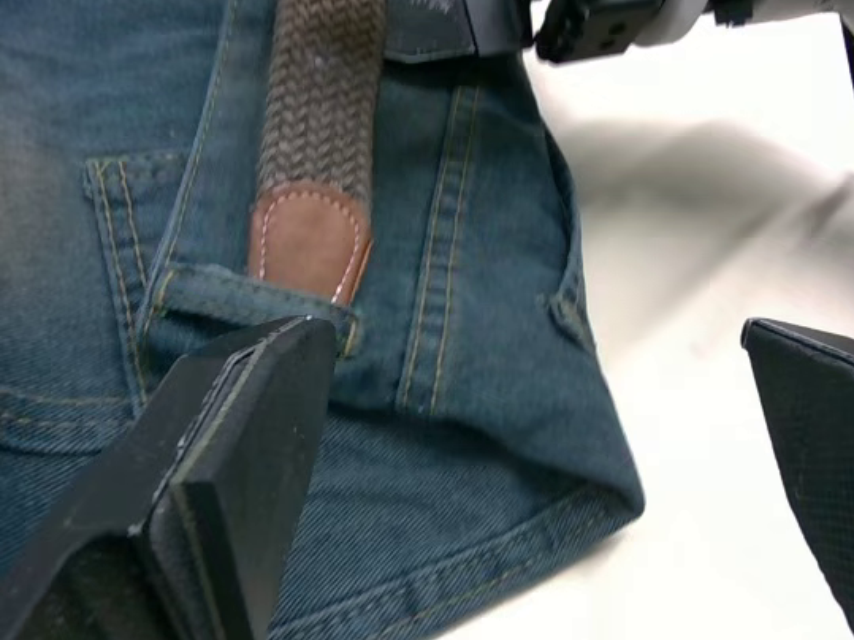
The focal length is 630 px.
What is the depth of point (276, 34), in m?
0.226
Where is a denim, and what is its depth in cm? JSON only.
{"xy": [472, 471], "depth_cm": 18.7}
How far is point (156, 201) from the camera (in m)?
0.200
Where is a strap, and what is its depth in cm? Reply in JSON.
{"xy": [311, 241], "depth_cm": 19.3}
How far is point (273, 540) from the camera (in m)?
0.072
